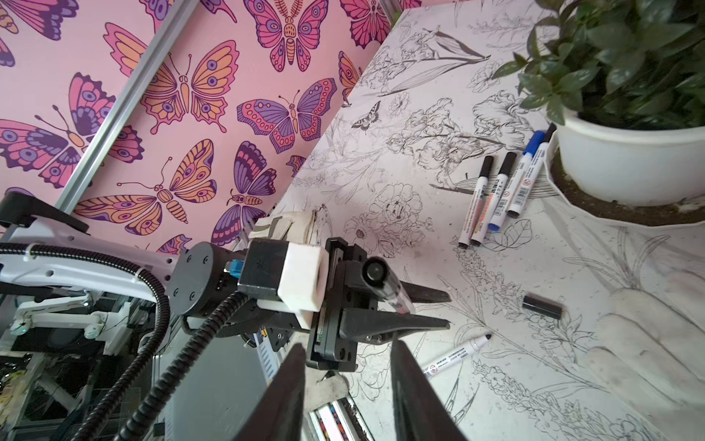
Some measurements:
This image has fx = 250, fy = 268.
measured depth of point column 308, row 415	406 mm
the short black plastic cap located at column 542, row 306 distance from point column 50, row 313	1592 mm
camera depth of the short black plastic cap located at column 542, row 306	272 mm
point column 295, row 246 z-depth	146 mm
closer to viewer point column 401, row 383 vs point column 179, row 308	point column 401, row 383
3D distance between point column 308, row 415 and point column 410, row 142	490 mm
estimated depth of point column 410, row 142	494 mm
point column 50, row 313 distance to camera	989 mm
